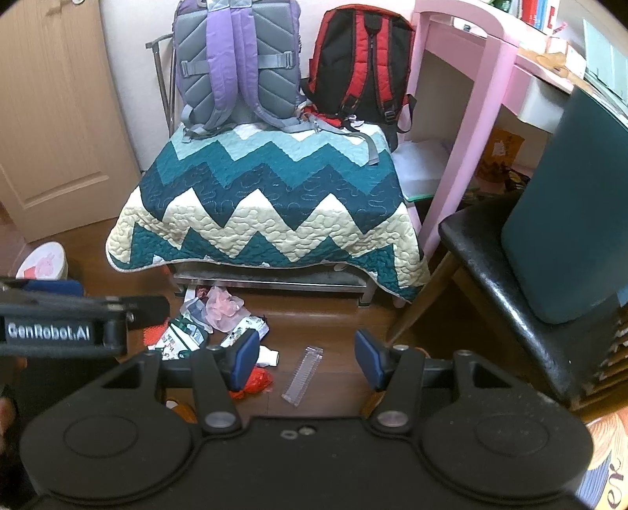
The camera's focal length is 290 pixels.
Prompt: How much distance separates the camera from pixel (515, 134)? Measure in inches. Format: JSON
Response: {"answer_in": 30}

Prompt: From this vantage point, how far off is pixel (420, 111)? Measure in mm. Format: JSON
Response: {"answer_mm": 833}

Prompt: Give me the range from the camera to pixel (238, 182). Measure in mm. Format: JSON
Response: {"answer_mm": 607}

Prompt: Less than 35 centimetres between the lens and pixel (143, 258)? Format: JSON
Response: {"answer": false}

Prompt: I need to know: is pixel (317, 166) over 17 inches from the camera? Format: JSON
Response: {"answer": true}

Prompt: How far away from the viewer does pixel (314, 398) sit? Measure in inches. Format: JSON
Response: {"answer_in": 28}

